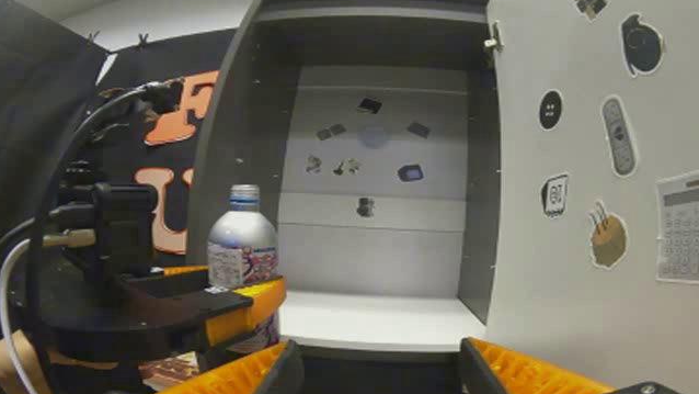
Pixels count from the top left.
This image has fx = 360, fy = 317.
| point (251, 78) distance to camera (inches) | 19.4 |
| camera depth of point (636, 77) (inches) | 5.1 |
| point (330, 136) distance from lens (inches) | 27.9 |
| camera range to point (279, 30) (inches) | 21.1 |
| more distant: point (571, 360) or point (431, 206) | point (431, 206) |
